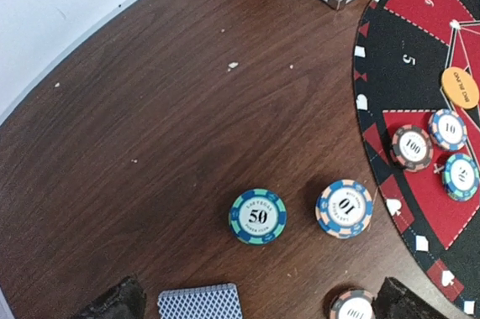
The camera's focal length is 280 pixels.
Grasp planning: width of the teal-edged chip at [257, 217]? Roughly 41 mm.
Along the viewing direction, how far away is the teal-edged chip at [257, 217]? Depth: 201 mm.
